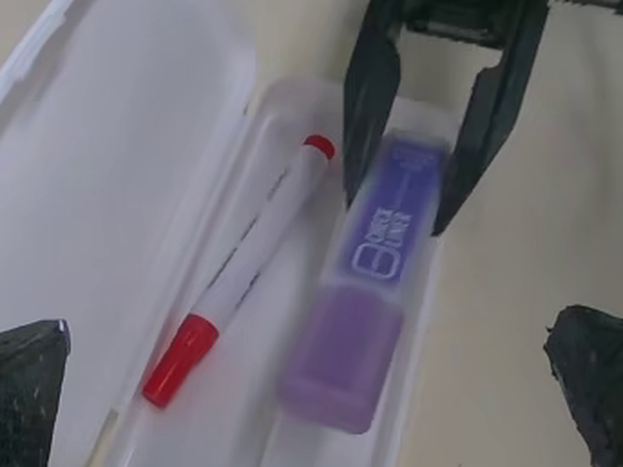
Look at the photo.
> Determine whether the purple marker is wider than 0.052m.
A) No B) Yes
A) No
> Depth estimate for the purple marker, please.
A) 0.216m B) 0.328m
A) 0.216m
